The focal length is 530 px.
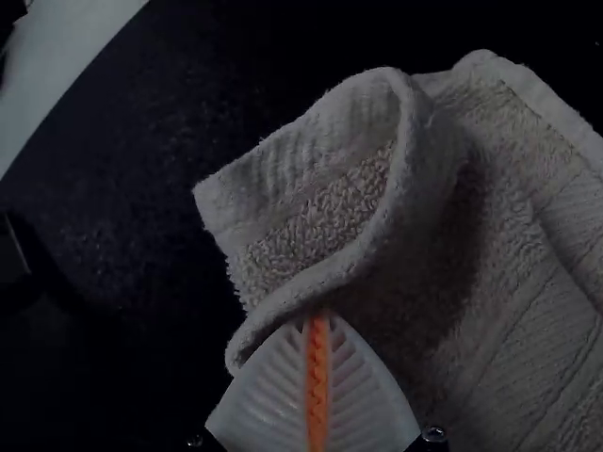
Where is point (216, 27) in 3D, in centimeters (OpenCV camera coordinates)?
(-5.7, -12.8, 29.3)

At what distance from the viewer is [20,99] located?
46.9cm

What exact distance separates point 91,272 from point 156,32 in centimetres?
18.2

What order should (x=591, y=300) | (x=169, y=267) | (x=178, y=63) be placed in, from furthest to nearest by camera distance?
(x=178, y=63) → (x=169, y=267) → (x=591, y=300)

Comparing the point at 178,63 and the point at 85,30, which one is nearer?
the point at 178,63

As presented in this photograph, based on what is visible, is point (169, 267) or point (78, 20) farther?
point (78, 20)

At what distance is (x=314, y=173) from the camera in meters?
0.14

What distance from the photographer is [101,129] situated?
0.32 meters

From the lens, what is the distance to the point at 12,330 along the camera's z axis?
28.9 centimetres

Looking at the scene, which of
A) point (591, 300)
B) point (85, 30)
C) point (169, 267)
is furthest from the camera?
point (85, 30)

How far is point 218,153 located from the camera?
0.24 meters

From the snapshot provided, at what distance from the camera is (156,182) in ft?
0.85

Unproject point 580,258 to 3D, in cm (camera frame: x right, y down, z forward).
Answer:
(7.4, 0.6, 12.3)

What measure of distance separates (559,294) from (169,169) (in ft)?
0.65

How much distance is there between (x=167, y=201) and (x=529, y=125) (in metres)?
0.17

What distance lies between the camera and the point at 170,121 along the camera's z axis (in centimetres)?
27.4

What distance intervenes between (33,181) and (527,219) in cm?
35.2

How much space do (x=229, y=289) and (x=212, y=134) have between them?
85mm

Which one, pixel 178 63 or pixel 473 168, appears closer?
pixel 473 168

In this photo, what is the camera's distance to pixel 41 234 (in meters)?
0.31

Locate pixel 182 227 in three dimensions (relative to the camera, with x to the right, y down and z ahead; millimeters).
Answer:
(-58, -4, 234)

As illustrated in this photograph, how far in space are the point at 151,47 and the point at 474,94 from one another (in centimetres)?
25.5

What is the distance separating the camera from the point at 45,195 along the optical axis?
32.6cm
